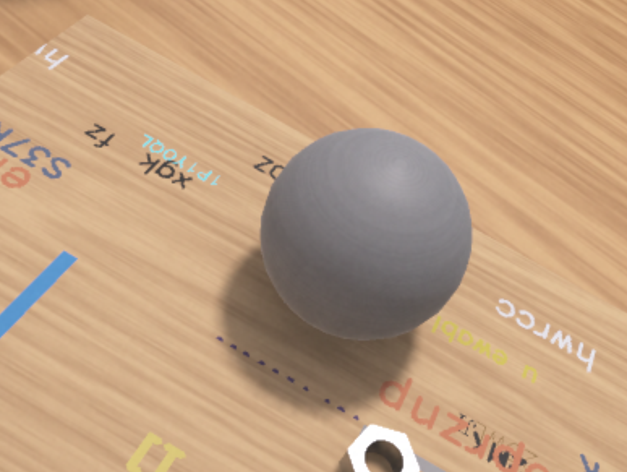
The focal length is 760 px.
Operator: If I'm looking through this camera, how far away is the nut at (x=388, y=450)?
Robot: I'd estimate 22.8 cm.
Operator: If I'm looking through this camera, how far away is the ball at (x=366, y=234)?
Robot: I'd estimate 20.6 cm.
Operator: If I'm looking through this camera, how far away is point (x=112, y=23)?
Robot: I'd estimate 31.9 cm.
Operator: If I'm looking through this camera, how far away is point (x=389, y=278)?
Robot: I'd estimate 20.8 cm.
